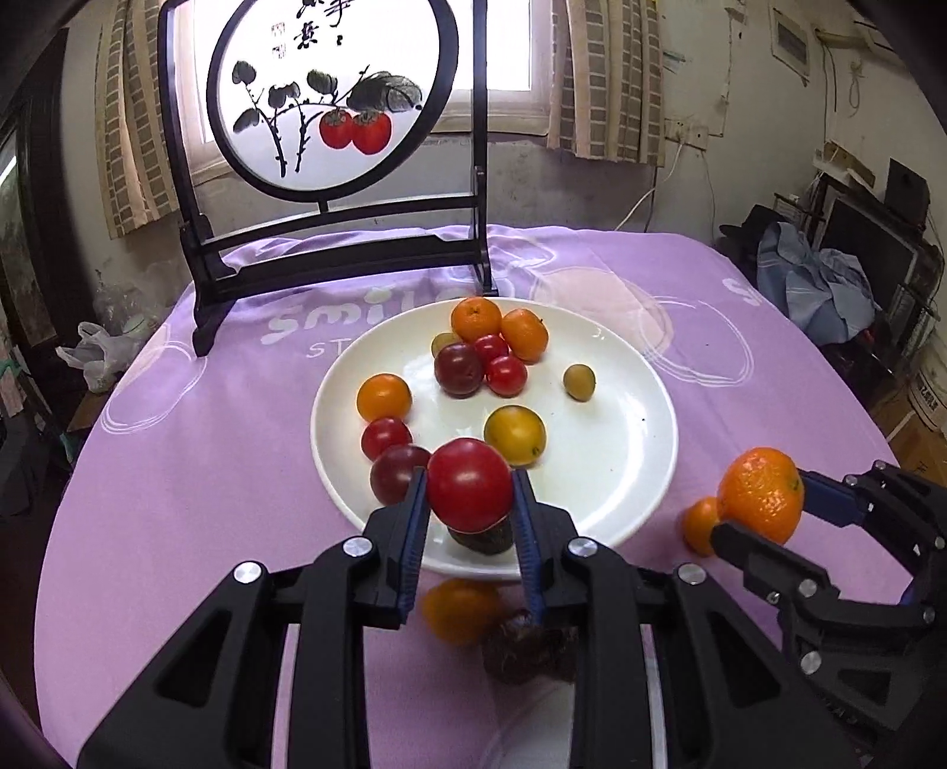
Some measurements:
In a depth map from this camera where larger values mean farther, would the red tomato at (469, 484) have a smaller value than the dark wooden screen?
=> Yes.
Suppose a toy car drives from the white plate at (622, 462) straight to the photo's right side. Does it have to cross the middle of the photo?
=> No.
